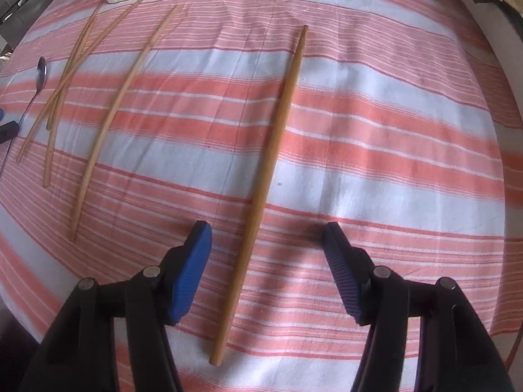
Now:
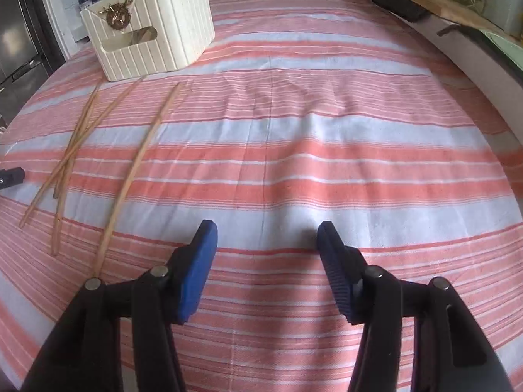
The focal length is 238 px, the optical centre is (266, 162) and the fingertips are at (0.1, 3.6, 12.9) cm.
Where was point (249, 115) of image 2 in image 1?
[240, 46]
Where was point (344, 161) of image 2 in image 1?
[329, 113]
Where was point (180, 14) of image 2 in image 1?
out of view
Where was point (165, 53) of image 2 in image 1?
out of view
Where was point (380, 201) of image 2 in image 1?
[356, 167]
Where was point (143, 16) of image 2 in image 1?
out of view
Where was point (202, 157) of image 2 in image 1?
[185, 89]
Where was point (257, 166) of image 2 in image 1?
[237, 104]
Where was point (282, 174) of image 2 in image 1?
[260, 116]
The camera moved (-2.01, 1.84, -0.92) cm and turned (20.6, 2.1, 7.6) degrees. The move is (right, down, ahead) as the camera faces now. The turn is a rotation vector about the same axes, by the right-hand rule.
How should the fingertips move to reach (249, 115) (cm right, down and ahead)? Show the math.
Same point in image 1: (240, 46)
Lens distortion: too large to triangulate
Depth by eye ≈ 19.9 cm
Right of the camera = (x - centre x) * depth / focal length = (249 - 266) * 19.9 / 238 = -1.4 cm
Down from the camera = (y - centre y) * depth / focal length = (115 - 162) * 19.9 / 238 = -3.9 cm
Offset = (right, down, depth) - fingertips = (-1.4, -3.9, 19.9) - (0.1, 3.6, 12.9) = (-1.5, -7.5, 7.0) cm
Is that point where the fingertips would close? no
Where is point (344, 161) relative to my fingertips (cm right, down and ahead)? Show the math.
Same point in image 1: (329, 113)
Lens distortion: small
Without the rotation = (329, 113) rotated by (-20.6, -2.1, -7.6) degrees = (318, 192)
Shift in y = 192 - 161 = 31 px
Pixels from centre = 192 - 162 = 30 px
Depth = (focal length * move down - pixels from centre * move ahead) / shift = (238 * 1.84 - 30 * (-0.92)) / 31 = (437.92 - (-27.6)) / 31 = 465.52 / 31 = 15.0 cm
Right of the camera ≈ 5.1 cm
Down from the camera ≈ 0.0 cm
Offset = (right, down, depth) - fingertips = (5.1, 0.0, 15.0) - (0.1, 3.6, 12.9) = (5.0, -3.6, 2.1) cm
Is that point where the fingertips would close? no
